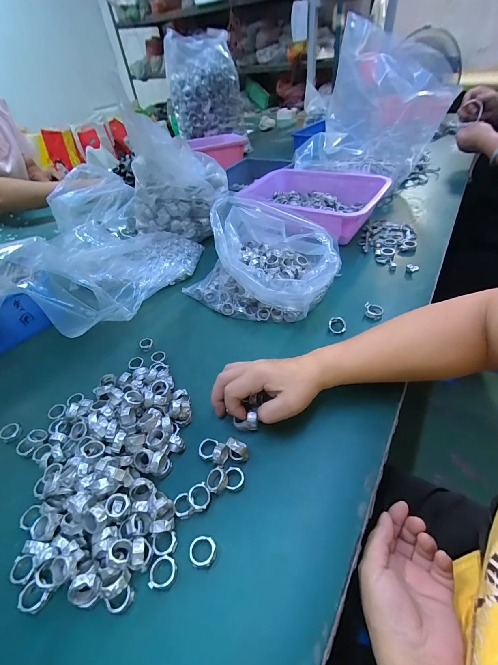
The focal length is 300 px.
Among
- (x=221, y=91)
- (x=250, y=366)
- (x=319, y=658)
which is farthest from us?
(x=221, y=91)

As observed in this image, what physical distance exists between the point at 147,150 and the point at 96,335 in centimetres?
34.7

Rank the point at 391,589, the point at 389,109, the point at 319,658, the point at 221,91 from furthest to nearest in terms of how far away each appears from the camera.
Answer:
the point at 221,91 → the point at 389,109 → the point at 391,589 → the point at 319,658

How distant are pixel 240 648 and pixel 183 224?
2.055 feet

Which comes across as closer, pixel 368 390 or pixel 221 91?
pixel 368 390

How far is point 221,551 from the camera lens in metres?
0.265

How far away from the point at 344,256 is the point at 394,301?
5.86 inches

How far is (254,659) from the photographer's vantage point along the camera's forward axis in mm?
218

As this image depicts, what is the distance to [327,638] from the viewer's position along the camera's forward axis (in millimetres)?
222

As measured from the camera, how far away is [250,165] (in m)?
0.901

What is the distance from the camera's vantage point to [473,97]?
2.418 ft

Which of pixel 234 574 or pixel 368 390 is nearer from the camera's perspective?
pixel 234 574

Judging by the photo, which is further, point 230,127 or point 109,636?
point 230,127

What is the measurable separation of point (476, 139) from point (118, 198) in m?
0.951

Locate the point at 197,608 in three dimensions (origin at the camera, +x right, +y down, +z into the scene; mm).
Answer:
(-41, 220, 239)

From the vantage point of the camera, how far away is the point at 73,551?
10.25 inches

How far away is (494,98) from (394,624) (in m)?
1.079

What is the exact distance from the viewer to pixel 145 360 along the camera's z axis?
0.443 metres

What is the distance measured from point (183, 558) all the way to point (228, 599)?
0.162ft

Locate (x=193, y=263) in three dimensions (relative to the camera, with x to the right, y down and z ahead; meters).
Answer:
(-0.110, -0.136, 0.591)

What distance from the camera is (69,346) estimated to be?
471 millimetres

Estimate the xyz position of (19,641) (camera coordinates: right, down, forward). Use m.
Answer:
(-0.182, 0.245, 0.237)

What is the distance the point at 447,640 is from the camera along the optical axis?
0.228 meters
